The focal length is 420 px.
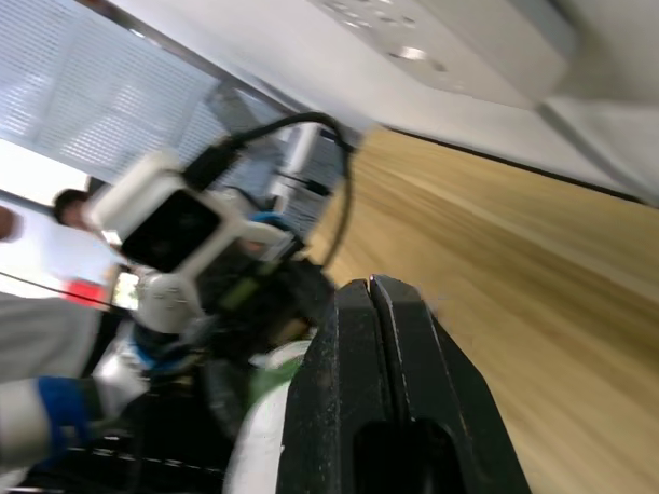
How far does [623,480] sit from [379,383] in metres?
0.249

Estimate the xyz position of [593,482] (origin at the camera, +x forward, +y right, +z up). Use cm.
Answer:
(23.6, 15.1, -13.5)

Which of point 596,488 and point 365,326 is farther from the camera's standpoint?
point 596,488

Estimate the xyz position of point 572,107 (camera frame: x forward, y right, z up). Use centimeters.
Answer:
(22.5, 13.2, 7.6)

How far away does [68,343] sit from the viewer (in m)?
0.932

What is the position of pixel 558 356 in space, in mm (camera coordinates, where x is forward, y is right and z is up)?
(279, 154, -74)

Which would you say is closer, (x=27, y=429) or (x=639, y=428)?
(x=639, y=428)

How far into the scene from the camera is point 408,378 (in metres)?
0.063

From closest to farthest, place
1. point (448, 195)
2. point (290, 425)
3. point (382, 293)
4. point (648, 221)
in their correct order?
point (290, 425), point (382, 293), point (648, 221), point (448, 195)

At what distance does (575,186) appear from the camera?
321 mm

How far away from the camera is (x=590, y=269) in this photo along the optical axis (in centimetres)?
28.4

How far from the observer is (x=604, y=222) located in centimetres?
29.0

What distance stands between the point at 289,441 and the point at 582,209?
0.318m

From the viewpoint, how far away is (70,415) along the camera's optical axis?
0.342 meters

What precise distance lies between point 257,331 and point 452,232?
265 mm

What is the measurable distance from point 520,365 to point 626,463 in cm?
8.4

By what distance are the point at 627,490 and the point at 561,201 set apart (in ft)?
0.645

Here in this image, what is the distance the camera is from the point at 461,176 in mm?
437

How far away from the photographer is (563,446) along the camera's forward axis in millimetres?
256

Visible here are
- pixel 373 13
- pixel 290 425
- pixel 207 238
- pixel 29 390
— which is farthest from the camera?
pixel 29 390

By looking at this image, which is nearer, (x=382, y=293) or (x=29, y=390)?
(x=382, y=293)

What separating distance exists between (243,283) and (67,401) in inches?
9.87

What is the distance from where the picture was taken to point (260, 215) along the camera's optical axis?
0.256 meters
